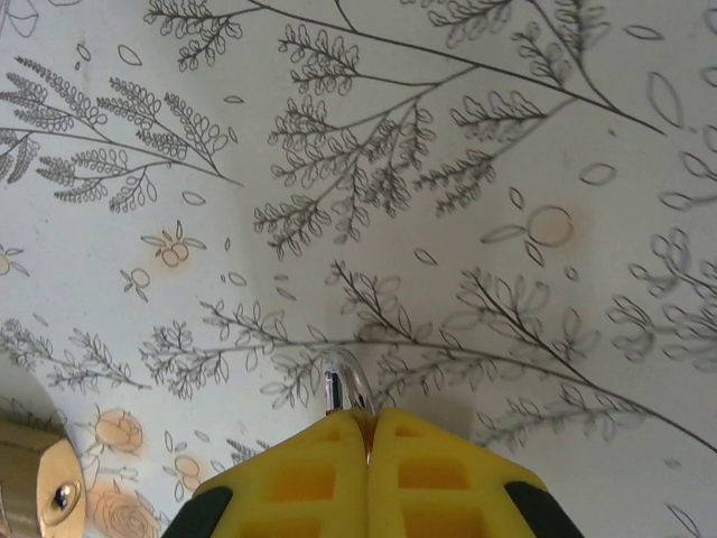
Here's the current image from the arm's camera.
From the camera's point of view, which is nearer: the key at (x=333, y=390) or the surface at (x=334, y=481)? the surface at (x=334, y=481)
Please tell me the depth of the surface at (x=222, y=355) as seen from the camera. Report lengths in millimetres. 125mm
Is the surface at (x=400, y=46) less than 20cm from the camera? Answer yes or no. yes
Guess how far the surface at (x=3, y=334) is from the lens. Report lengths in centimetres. 14.4cm
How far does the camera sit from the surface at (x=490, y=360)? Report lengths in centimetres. 10.6cm
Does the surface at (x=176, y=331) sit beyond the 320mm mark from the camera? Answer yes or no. no
